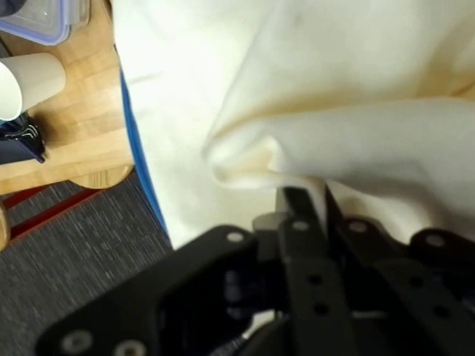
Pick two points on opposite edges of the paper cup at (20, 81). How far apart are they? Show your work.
Actual size ≈ 7.1 cm
Edges: (18, 56), (23, 111)
Size in the image = sqrt((23 - 18)^2 + (111 - 56)^2) = 55 px
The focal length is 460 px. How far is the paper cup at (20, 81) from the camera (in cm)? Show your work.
Depth = focal length * actual size / size in the image = 460 * 7.1 / 55 = 59.4 cm
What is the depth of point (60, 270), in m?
2.919
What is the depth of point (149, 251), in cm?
245.0
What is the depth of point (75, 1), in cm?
53.7
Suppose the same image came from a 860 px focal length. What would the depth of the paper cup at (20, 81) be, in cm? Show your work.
Depth = focal length * actual size / size in the image = 860 * 7.1 / 55 = 111.0 cm
